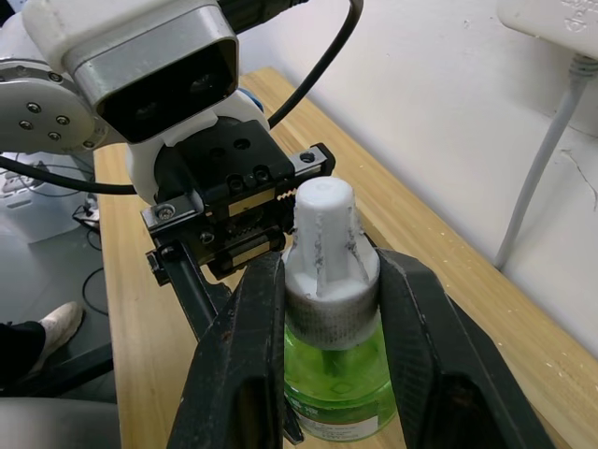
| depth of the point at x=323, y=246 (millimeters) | 83 |
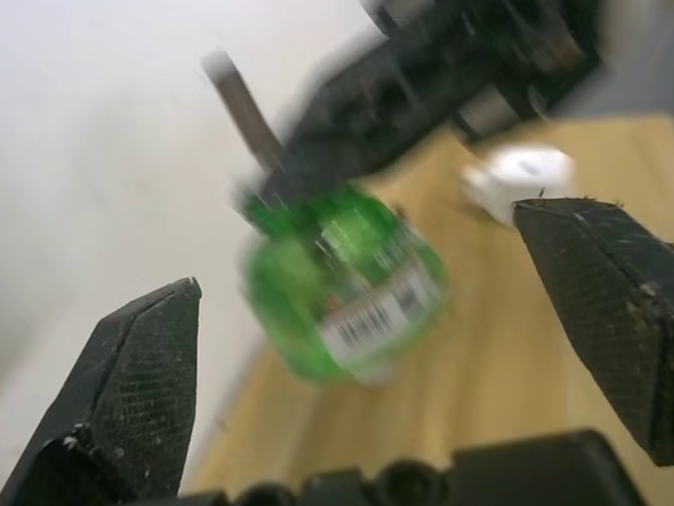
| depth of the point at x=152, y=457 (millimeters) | 74 |
